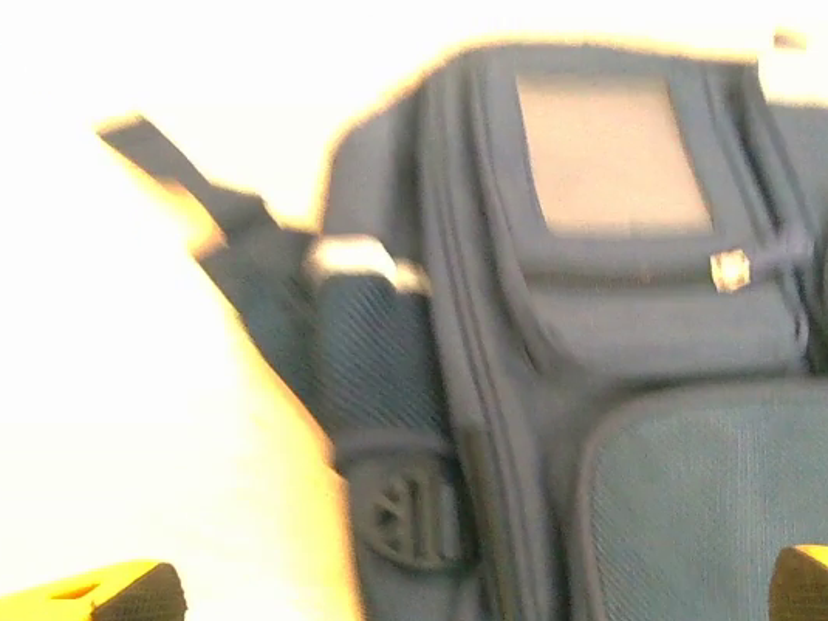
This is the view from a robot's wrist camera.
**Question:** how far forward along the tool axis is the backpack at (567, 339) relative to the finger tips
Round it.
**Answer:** Approximately 12 cm

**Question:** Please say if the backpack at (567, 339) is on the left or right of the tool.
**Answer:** Right

